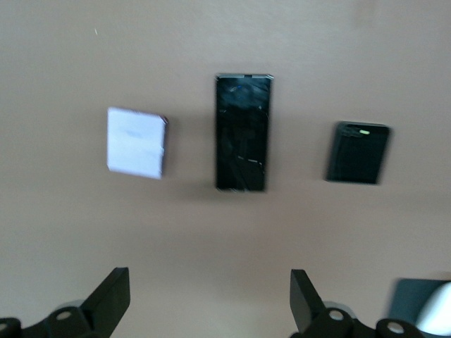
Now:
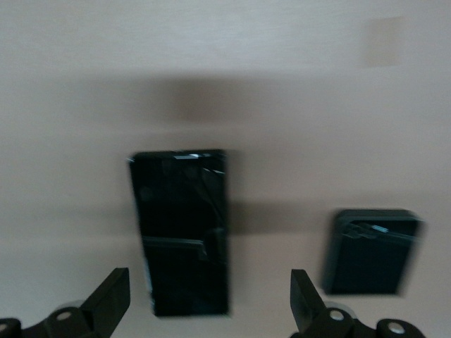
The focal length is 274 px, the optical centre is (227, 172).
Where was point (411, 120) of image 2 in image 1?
[384, 61]
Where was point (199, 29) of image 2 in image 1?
[263, 0]
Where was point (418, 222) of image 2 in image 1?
[390, 129]
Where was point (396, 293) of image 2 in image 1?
[376, 182]
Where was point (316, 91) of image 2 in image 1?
[326, 40]
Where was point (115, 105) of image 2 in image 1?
[210, 43]
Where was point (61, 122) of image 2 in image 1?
[178, 52]
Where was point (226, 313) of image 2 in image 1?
[262, 190]
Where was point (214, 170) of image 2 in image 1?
[264, 84]
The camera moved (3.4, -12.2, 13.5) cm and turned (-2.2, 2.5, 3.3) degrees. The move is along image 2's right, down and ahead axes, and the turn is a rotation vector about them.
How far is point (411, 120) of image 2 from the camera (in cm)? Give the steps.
Same point in image 1: (384, 61)
Lens distortion: small
Corrected for the turn = (384, 61) rotated by (2.2, -2.5, -3.3) degrees = (364, 43)
Shift in y = 43 − 120 = -77 px
Pixels from centre = 43 − 172 = -129 px
Depth = (focal length × move down − pixels from centre × move ahead) / shift = (274 × (-12.2) − (-129) × 13.5) / (-77) = (-3342.8 − (-1741.5)) / (-77) = -1601.3 / (-77) = 20.8 cm
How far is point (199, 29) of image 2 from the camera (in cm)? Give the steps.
Same point in image 1: (263, 0)
Lens distortion: small
Corrected for the turn = (263, 0) rotated by (2.2, -2.5, -3.3) degrees = (241, -16)
Shift in y = -16 − 29 = -45 px
Pixels from centre = -16 − 172 = -188 px
Depth = (focal length × move down − pixels from centre × move ahead) / shift = (274 × (-12.2) − (-188) × 13.5) / (-45) = (-3342.8 − (-2538)) / (-45) = -804.8 / (-45) = 17.9 cm
